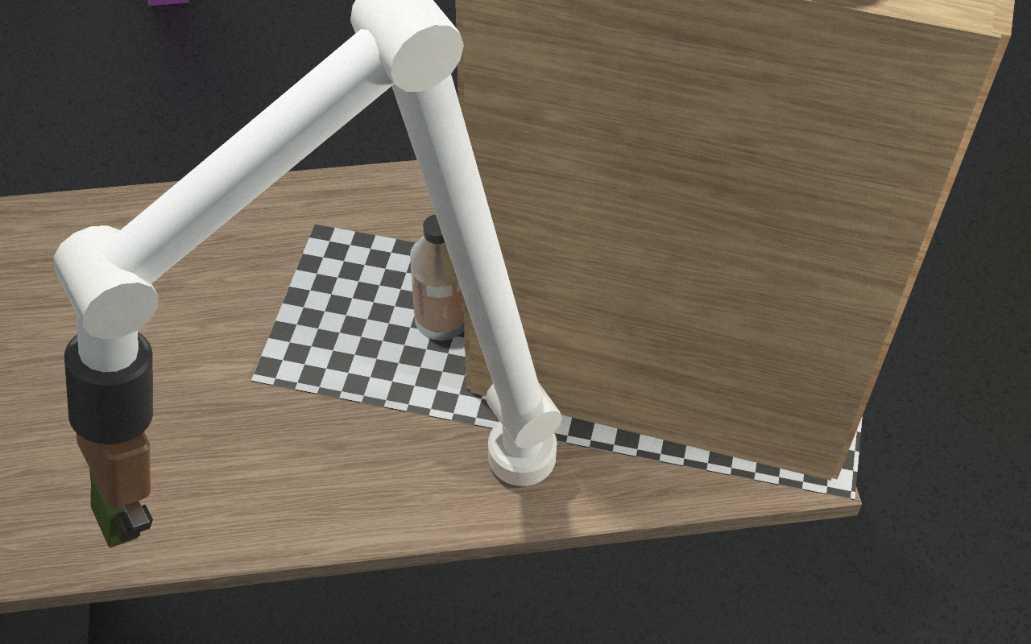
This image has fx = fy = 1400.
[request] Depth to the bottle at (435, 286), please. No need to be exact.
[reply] roughly 150 cm
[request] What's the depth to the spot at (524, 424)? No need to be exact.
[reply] roughly 137 cm
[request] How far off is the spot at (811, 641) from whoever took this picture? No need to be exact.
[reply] roughly 231 cm
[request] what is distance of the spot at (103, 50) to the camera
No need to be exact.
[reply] roughly 312 cm
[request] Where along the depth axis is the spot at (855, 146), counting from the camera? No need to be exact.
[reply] roughly 110 cm
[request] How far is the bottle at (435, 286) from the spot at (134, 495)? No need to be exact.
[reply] roughly 49 cm
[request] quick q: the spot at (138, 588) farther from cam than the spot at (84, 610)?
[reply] no
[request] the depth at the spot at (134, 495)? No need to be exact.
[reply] roughly 110 cm
